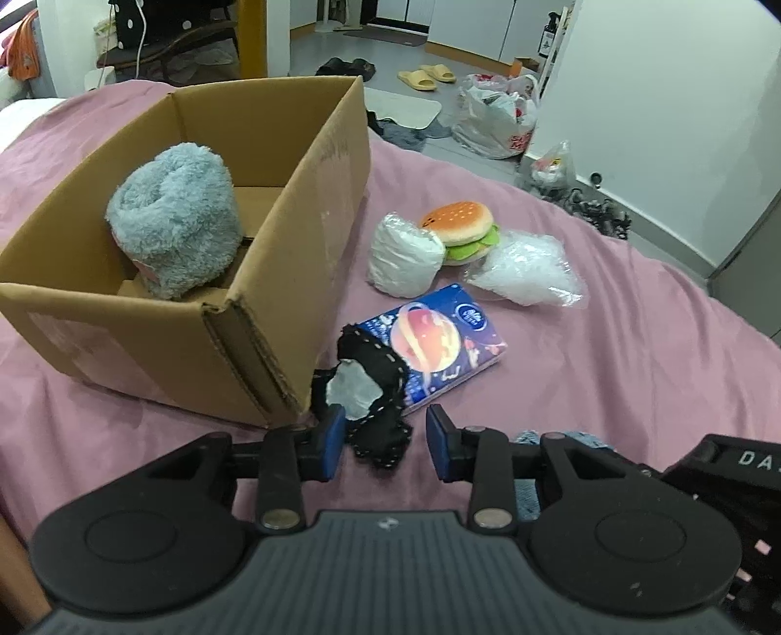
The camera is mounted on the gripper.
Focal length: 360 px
**If a visual-servo error is the white wrapped roll's pixel position minus the fluffy grey plush at [176, 220]'s, does the x part of that error point right or left?**
right

**When shrinking the frame from the right edge only, which survives the crop longest, the blue tissue pack or the fluffy grey plush at [176, 220]?**
the fluffy grey plush

